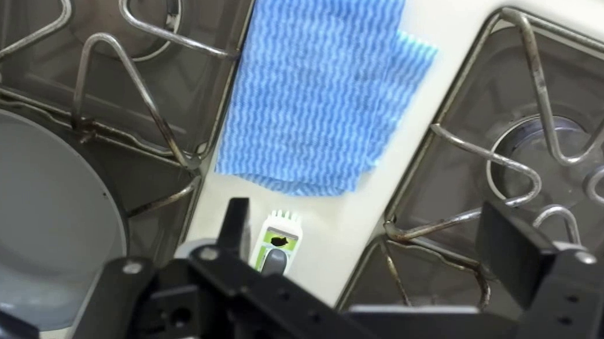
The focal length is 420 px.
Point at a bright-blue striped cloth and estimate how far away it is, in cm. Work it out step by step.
Location: (330, 74)
Endpoints: (239, 67), (403, 110)
Span in the image = sqrt((403 - 239)^2 + (110 - 67)^2) = 170 px
True span ≈ 14.1 cm
Distance = focal length * true span / span in the image = 420 * 14.1 / 170 = 34.8 cm
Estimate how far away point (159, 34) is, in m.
0.318
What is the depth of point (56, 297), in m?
0.393
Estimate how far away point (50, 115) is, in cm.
38.6
